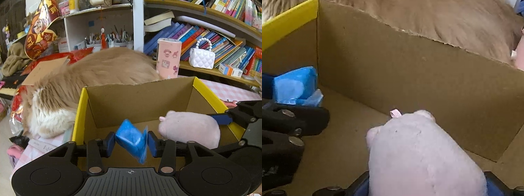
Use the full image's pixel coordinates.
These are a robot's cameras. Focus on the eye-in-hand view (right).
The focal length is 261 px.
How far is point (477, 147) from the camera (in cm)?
26.9
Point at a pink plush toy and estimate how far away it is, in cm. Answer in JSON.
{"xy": [426, 186], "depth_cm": 11.1}
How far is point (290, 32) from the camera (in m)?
0.21
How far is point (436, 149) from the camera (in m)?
0.12
